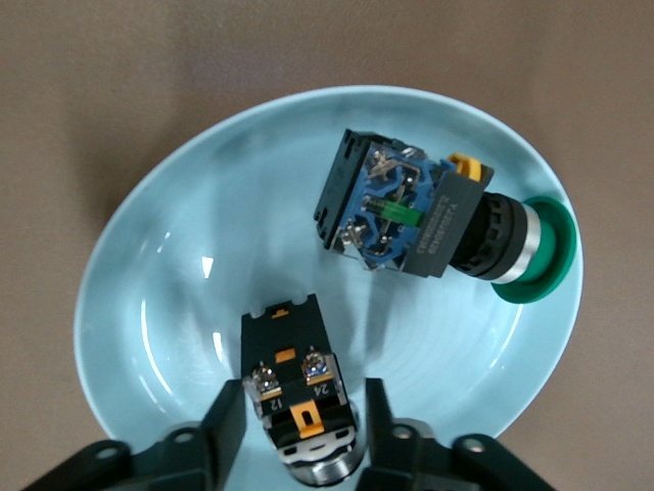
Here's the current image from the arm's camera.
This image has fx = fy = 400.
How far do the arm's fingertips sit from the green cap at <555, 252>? The straight-line distance between the gripper tips and the green cap at <555, 252> is 11.0 cm.
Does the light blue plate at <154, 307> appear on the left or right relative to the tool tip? Aligning the TCP with the light blue plate at <154, 307> requires a shift to the left.
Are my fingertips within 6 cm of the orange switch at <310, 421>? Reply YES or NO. YES
